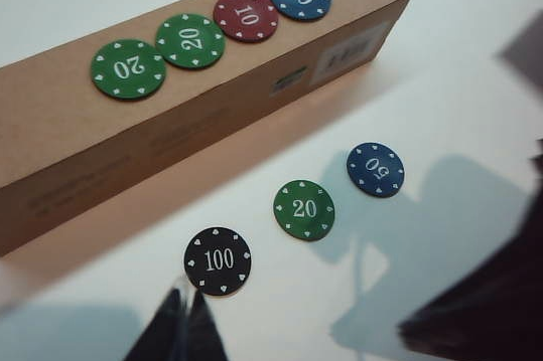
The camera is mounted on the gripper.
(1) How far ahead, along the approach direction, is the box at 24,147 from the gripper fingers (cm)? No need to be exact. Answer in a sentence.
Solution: Along where the gripper points, the separation between its tips and the box is 12 cm.
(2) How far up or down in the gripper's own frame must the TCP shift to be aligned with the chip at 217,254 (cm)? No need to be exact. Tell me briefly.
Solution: Shift 11 cm down.
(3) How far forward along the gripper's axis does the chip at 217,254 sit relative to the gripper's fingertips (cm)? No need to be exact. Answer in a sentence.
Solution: In the gripper's forward direction, the gap from the tips to the chip at 217,254 measures 13 cm.
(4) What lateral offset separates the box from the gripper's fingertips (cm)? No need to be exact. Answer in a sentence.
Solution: To line the gripper up with the box, it needs to move 9 cm left.
